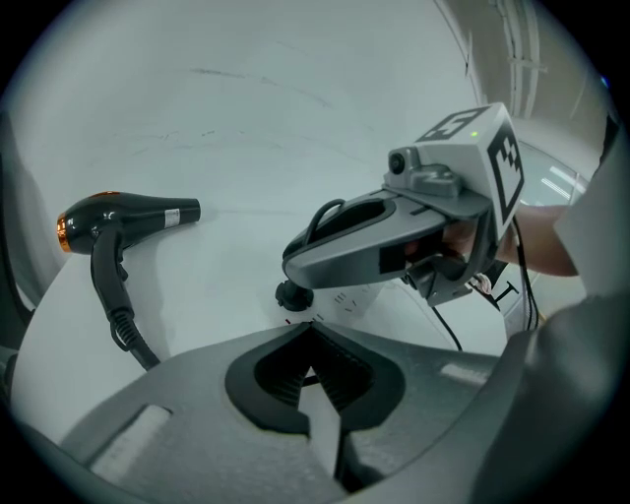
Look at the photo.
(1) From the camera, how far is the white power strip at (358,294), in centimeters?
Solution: It's roughly 16.9 centimeters from the lens.
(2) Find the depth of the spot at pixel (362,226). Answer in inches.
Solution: Close to 3.5 inches.
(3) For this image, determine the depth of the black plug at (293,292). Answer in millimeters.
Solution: Around 117 millimeters.
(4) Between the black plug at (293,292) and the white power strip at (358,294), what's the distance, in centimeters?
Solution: About 8.9 centimeters.
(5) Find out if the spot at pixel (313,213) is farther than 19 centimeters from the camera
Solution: yes
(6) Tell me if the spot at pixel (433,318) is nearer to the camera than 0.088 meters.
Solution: no
